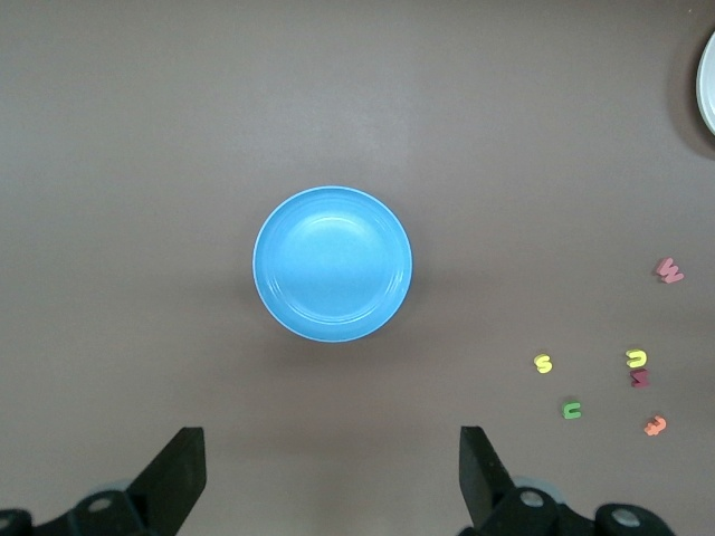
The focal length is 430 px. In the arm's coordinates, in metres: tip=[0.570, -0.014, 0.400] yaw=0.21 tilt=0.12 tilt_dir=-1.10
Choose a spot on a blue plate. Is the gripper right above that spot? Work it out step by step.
Blue plate: pixel (331, 254)
Where the gripper would land: (342, 256)
Gap right in the image ≈ -0.014 m
Gap up in the image ≈ 0.004 m
Image right, in the arm's axes = (cos(yaw), sin(yaw)) = (cos(0.21), sin(0.21)) = (0.978, 0.208)
Image up, in the arm's axes = (-sin(yaw), cos(yaw)) = (-0.208, 0.978)
Move = gap right × image right + gap up × image up = -0.014 × (0.978, 0.208) + 0.004 × (-0.208, 0.978) = (-0.015, 0.001) m
New position = tip + move = (0.570, -0.014) + (-0.015, 0.001) = (0.555, -0.013) m
Distance to move = √((-0.015)² + 0.001²) = 0.015 m
Lined up (within 0.02 m)? 0.015 < 0.02, so yes
